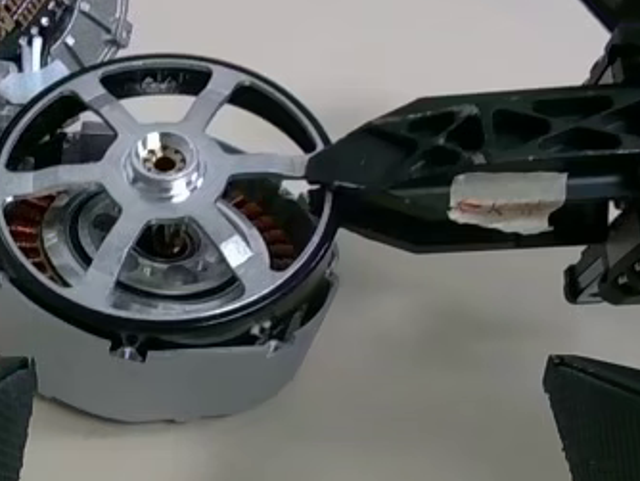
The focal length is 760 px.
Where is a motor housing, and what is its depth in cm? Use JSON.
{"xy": [131, 372], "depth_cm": 16.4}
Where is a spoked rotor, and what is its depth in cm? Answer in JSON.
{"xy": [161, 186], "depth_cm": 17.1}
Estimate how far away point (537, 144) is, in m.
0.155
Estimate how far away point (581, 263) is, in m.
0.191
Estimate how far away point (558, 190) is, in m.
0.155
